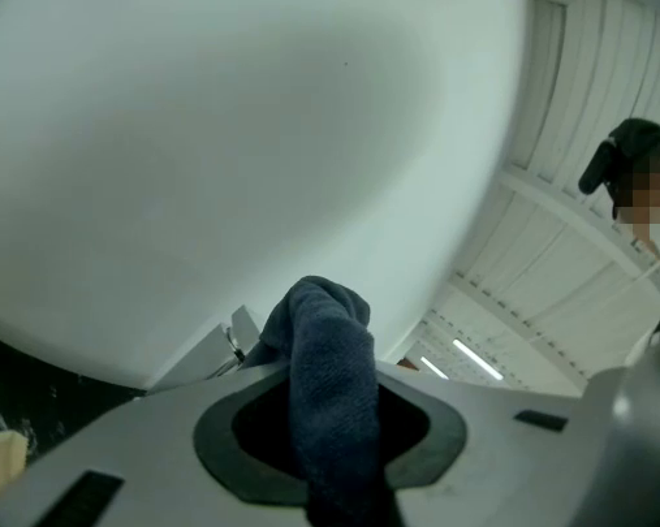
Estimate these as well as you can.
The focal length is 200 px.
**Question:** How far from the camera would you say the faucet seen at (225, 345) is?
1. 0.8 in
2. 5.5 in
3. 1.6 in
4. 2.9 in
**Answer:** 2.

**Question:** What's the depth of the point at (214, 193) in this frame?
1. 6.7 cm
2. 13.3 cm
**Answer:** 2.

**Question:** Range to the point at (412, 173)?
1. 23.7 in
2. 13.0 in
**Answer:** 2.

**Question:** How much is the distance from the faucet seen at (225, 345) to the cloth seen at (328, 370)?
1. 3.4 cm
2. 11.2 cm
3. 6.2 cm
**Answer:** 2.

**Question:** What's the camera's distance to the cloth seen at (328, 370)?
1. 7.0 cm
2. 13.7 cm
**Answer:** 1.

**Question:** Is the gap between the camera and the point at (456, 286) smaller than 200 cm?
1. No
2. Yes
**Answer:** 1.

